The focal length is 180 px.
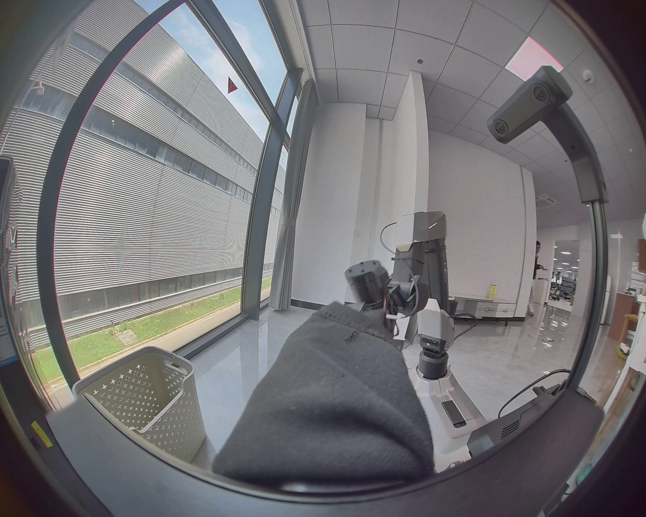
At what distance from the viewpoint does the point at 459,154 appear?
2.139 meters

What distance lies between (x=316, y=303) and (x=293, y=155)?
1762 millimetres

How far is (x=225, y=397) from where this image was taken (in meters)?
0.646

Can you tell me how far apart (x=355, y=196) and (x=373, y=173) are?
551mm

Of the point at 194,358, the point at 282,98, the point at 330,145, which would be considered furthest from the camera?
the point at 330,145

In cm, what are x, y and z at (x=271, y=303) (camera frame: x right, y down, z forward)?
(-55.7, 50.1, 183.2)

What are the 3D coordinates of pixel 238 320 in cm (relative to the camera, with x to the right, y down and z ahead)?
(-75.3, 56.1, 142.1)

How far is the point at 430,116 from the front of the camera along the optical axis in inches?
76.65

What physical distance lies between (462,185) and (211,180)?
317.6 centimetres

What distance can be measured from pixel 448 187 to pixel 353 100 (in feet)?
6.246

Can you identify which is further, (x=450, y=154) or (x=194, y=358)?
(x=450, y=154)

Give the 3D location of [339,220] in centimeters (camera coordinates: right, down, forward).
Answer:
(20.1, -44.1, 207.3)

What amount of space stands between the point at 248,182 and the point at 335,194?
3.431ft

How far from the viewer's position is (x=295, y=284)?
2.158 m

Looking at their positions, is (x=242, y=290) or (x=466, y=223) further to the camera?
(x=466, y=223)

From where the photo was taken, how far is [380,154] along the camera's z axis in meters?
2.228

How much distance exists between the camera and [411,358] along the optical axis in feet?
4.014

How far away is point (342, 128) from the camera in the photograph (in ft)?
6.795

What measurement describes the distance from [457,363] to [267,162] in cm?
256.0

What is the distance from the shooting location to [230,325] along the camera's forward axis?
1.305 m

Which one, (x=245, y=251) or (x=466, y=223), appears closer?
(x=245, y=251)

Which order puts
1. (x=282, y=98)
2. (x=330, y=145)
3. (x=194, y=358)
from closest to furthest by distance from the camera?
(x=194, y=358) → (x=282, y=98) → (x=330, y=145)

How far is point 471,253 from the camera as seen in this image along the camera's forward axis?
2.154 meters
